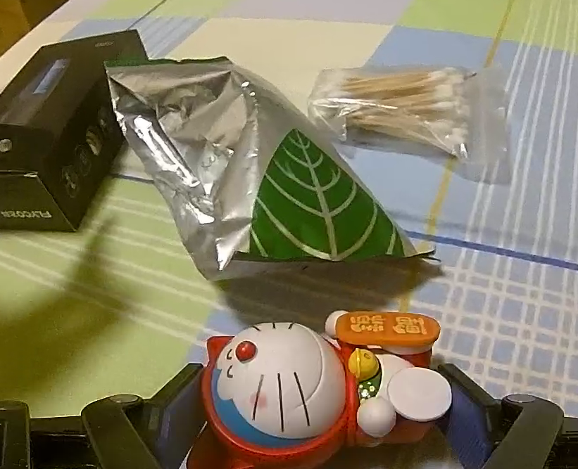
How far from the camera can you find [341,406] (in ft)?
0.38

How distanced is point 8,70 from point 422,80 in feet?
1.16

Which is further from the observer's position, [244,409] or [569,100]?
[569,100]

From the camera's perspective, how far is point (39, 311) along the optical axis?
21.6 cm

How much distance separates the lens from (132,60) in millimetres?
276

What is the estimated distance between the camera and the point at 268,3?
0.38 metres

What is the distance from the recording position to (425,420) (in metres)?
0.11

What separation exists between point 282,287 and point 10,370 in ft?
0.40

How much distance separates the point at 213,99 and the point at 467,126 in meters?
0.12

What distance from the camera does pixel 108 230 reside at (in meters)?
0.24

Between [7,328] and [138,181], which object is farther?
[138,181]

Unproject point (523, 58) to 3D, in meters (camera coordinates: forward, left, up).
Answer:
(0.280, -0.138, 0.107)

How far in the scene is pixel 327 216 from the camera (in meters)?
0.18

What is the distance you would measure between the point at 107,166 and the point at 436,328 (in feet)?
0.65

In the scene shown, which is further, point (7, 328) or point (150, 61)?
point (150, 61)

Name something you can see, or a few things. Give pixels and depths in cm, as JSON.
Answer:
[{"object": "checked tablecloth", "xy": [569, 155], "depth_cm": 22.2}, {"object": "cotton swab packet", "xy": [407, 106], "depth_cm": 23.9}]

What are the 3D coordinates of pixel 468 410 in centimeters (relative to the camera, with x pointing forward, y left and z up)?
(10.4, -3.8, -3.8)

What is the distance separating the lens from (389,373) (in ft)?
0.40
